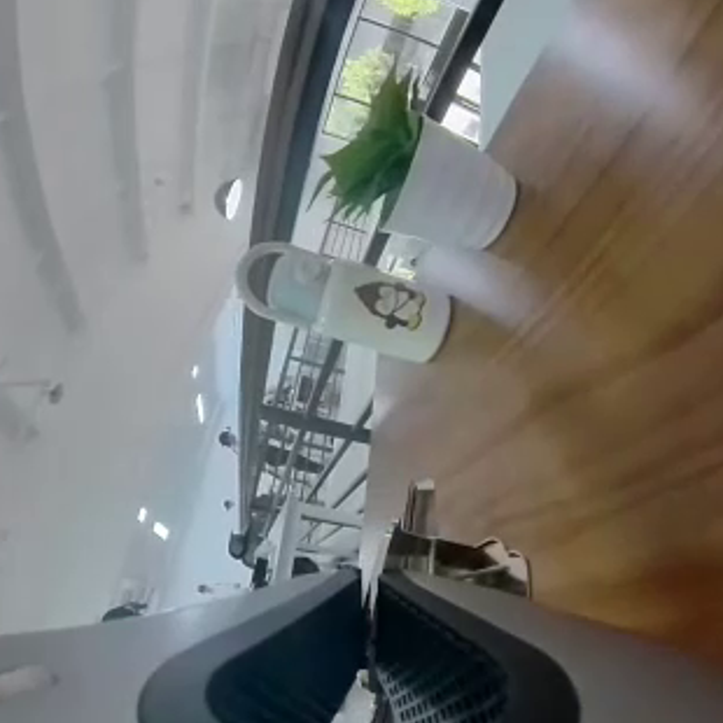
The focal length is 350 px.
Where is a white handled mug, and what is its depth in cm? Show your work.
Pixel: (346, 299)
Opposite edges: (330, 337), (353, 261)
Span in the image = √((353 − 330)² + (337 − 261)²) = 79 px
Physical span ≈ 7.7 cm
Depth = focal length × physical span / span in the image = 350 × 7.7 / 79 = 34.1 cm
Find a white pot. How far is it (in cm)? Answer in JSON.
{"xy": [455, 192], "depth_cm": 25.3}
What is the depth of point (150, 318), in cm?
396.3
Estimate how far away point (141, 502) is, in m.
3.279
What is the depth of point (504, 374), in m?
0.237
